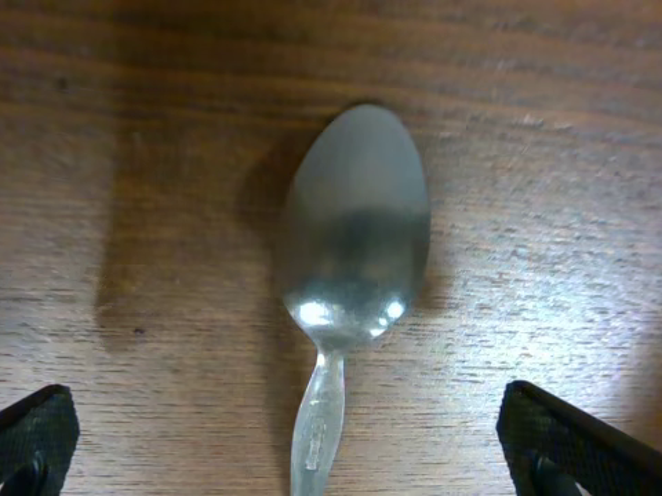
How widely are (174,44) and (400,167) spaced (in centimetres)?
4.5

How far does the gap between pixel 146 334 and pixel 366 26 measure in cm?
8.0

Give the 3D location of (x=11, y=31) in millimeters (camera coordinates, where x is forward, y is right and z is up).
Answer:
(71, -54, 37)

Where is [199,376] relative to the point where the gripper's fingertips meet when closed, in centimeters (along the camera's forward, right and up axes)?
(1.5, -2.4, 0.2)

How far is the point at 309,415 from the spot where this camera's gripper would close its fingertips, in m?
0.012

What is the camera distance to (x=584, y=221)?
0.102 meters

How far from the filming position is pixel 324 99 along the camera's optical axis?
8.3 centimetres

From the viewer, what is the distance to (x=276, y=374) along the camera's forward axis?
11.2 centimetres

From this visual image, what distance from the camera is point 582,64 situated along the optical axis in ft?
0.286

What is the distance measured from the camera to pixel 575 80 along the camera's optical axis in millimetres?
88

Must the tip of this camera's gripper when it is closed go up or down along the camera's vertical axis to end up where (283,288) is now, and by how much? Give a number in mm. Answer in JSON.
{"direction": "up", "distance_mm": 26}

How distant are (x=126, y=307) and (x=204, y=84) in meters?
0.053

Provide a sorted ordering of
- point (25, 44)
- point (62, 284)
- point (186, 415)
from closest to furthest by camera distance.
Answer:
point (25, 44) → point (62, 284) → point (186, 415)

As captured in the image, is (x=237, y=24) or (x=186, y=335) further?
(x=186, y=335)

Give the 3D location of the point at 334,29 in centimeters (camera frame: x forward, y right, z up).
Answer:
(7.8, 0.0, 3.8)

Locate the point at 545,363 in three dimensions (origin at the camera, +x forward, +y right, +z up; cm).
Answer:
(12.1, 5.6, -3.0)

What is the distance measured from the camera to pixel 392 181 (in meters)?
0.083

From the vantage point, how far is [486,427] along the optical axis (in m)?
0.130

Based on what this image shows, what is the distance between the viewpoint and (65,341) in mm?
100

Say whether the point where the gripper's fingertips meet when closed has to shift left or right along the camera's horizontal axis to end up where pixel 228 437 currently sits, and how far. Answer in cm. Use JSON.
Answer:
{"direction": "left", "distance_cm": 1.9}

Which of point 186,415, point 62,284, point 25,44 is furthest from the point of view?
point 186,415

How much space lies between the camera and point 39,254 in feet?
0.293

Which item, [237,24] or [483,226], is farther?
[483,226]

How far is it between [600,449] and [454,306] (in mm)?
44

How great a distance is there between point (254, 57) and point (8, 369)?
0.094 meters

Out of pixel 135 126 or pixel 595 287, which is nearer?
pixel 135 126
